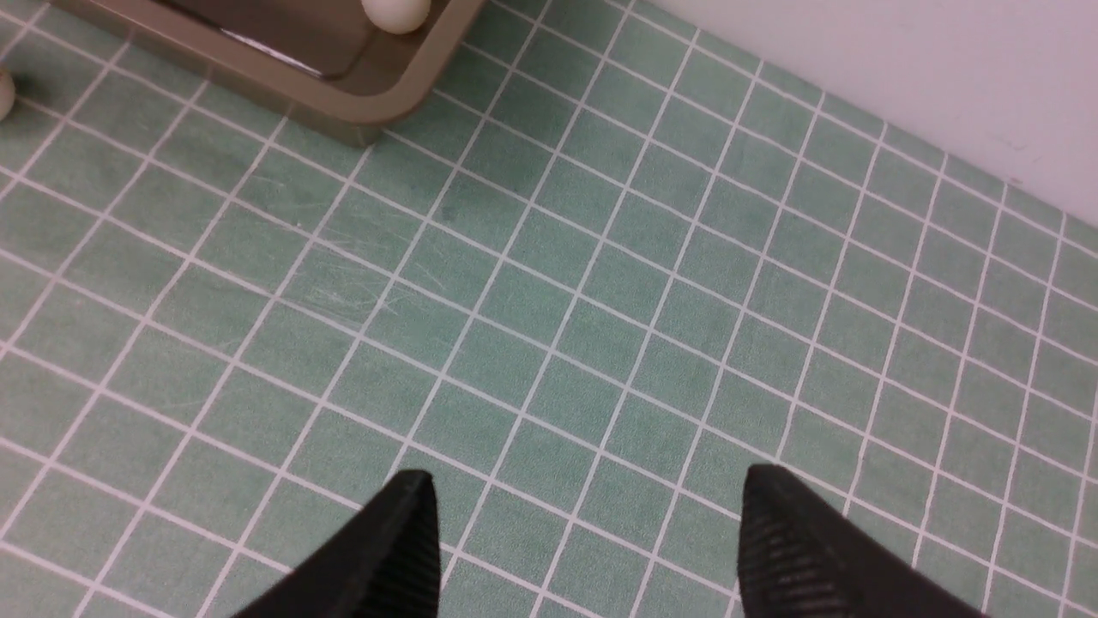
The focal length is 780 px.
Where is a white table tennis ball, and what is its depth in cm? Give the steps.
Location: (5, 74)
Edges: (7, 70), (7, 115)
Apparent size = 115 − 70 = 45 px
Physical size ≈ 2.2 cm
Distance = focal length × physical size / apparent size = 780 × 2.2 / 45 = 38.1 cm
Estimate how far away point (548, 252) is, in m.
0.45
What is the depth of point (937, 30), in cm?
45.8
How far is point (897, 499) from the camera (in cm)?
45.0
